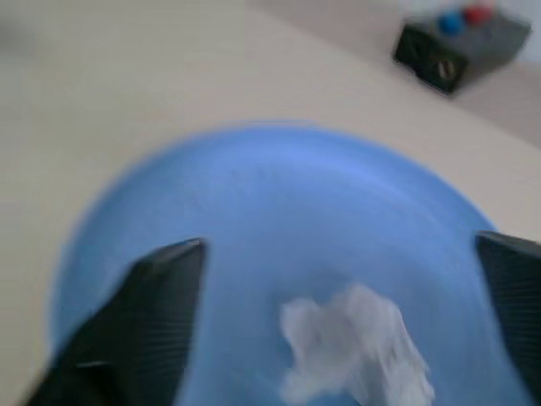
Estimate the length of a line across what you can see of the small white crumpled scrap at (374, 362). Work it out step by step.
Actual size ≈ 6.3 cm
Opposite edges: (281, 328), (429, 382)
Size in pixels = √((429 - 281)² + (382 - 328)²) = 158 px
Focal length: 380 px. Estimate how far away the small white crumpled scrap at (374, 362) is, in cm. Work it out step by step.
Depth = focal length × actual size / size in pixels = 380 × 6.3 / 158 = 15.2 cm
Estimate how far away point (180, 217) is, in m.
0.182
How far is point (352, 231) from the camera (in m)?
0.205
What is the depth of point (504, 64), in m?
0.437
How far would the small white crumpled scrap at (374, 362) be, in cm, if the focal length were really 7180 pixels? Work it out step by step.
Depth = focal length × actual size / size in pixels = 7180 × 6.3 / 158 = 286.3 cm
